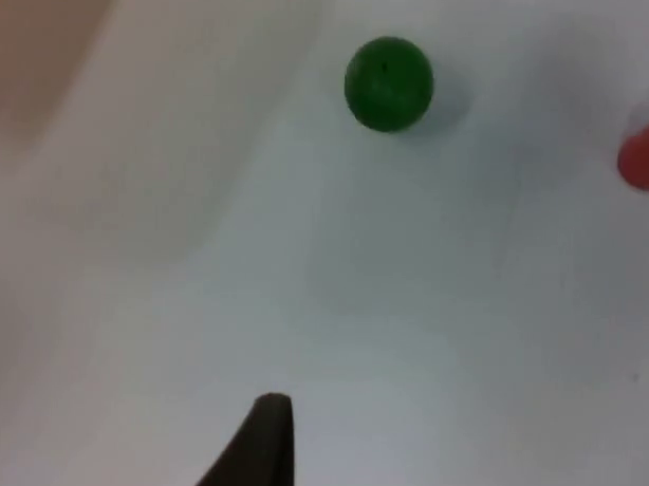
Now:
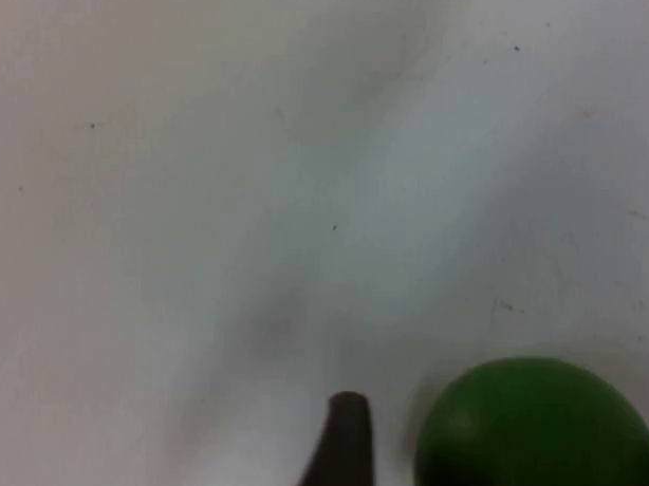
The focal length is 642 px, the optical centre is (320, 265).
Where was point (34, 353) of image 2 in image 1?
[193, 73]
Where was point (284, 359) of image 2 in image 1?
[299, 69]
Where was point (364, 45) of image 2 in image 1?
out of view
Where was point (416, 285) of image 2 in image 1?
[355, 34]
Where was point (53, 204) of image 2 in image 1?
[198, 10]
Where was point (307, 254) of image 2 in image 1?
[308, 24]
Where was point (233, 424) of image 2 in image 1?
[278, 97]
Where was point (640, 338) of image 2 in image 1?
[450, 50]
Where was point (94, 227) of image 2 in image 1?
[216, 19]
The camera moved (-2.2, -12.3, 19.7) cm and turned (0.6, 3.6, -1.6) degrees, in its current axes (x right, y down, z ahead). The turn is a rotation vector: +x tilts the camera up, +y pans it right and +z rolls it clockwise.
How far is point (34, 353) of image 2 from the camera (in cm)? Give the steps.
Same point in image 1: (193, 73)
Lens distortion: small
With the camera's turn undone = (193, 73) rotated by (-0.6, -3.6, 1.6) degrees = (156, 74)
Shift in y = 74 - 353 = -279 px
Pixels from centre = 74 - 265 = -191 px
Depth = (focal length * move down - pixels from centre * move ahead) / shift = (642 * (-12.3) - (-191) * 19.7) / (-279) = (-7896.6 - (-3762.7)) / (-279) = -4133.9 / (-279) = 14.8 cm
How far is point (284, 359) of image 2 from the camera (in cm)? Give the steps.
Same point in image 1: (299, 69)
Lens distortion: small
With the camera's turn undone = (299, 69) rotated by (-0.6, -3.6, 1.6) degrees = (264, 75)
Shift in y = 75 - 359 = -284 px
Pixels from centre = 75 - 265 = -190 px
Depth = (focal length * move down - pixels from centre * move ahead) / shift = (642 * (-12.3) - (-190) * 19.7) / (-284) = (-7896.6 - (-3743)) / (-284) = -4153.6 / (-284) = 14.6 cm
